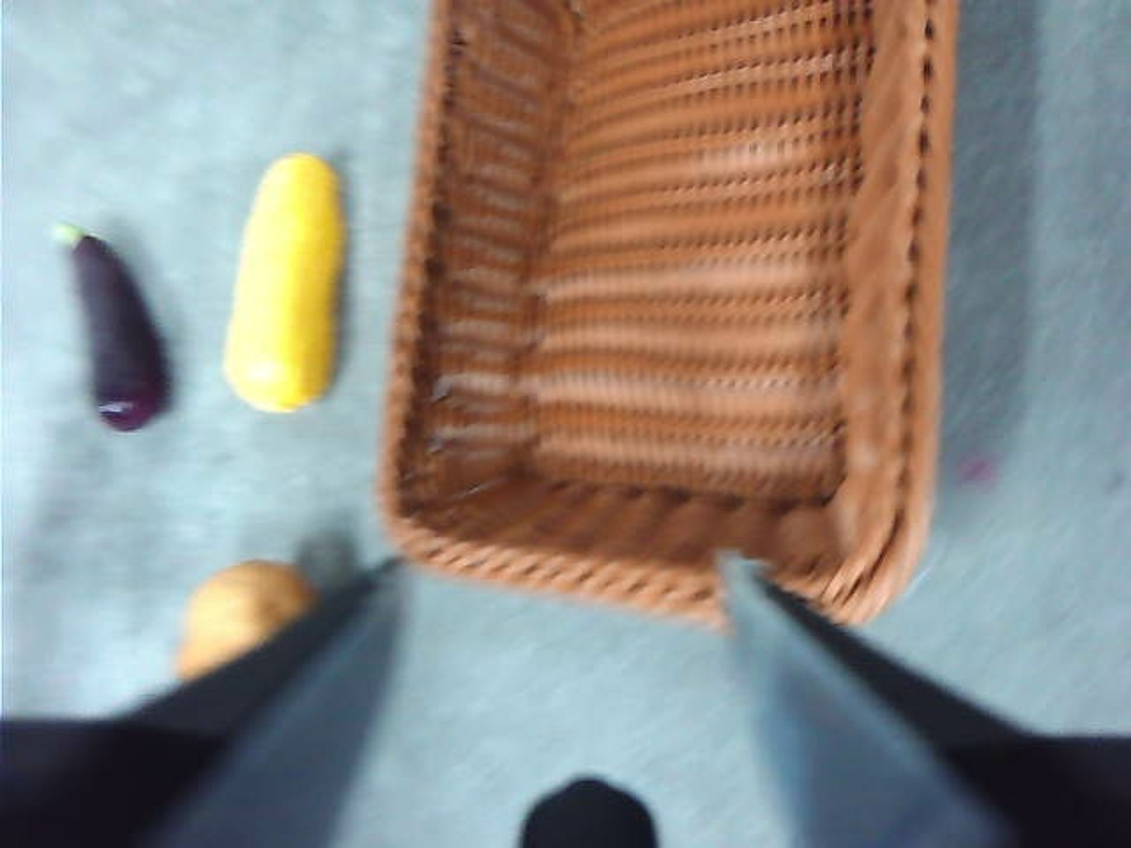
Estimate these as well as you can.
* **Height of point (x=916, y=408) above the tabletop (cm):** 6
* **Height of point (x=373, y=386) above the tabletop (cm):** 0
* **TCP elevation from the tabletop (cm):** 17
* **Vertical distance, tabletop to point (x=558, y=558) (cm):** 6
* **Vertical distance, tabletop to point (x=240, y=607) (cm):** 5
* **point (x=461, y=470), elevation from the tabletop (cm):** 4
